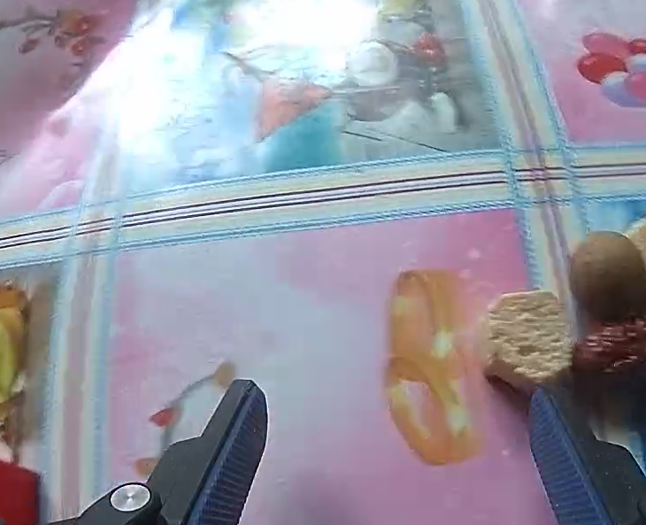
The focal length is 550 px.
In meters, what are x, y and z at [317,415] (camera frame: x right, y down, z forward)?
(-0.002, 0.040, 0.140)

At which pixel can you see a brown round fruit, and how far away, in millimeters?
(607,265), 124 millimeters

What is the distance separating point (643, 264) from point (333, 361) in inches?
3.45

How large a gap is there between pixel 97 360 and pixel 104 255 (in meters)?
0.036

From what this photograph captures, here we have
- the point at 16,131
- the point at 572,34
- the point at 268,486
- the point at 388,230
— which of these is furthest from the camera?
the point at 16,131

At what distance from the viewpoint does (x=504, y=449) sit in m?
0.127

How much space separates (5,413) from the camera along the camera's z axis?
15.5 cm

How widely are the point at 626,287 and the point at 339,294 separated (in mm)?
78

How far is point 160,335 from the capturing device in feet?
0.516

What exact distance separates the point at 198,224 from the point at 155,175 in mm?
29

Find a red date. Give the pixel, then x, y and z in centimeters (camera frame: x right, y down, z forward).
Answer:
(620, 347), at (7.3, 2.1, 11.8)

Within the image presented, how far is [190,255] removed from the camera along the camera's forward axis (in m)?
0.168

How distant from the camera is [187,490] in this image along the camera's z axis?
0.273ft

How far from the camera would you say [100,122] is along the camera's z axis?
20.3 centimetres

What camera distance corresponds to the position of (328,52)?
0.647ft

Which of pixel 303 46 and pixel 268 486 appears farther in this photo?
pixel 303 46

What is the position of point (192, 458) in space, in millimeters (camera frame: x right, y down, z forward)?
(-24, 35, 92)

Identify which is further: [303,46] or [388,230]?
[303,46]

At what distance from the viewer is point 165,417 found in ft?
0.479
